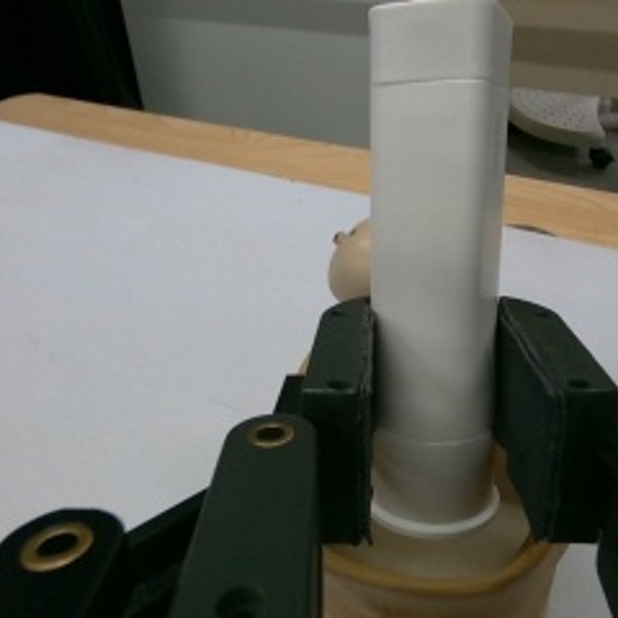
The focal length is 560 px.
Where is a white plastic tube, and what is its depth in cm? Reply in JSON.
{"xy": [439, 39], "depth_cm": 7.3}
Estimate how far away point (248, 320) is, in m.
0.257
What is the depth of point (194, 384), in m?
0.228
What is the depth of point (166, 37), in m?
1.558
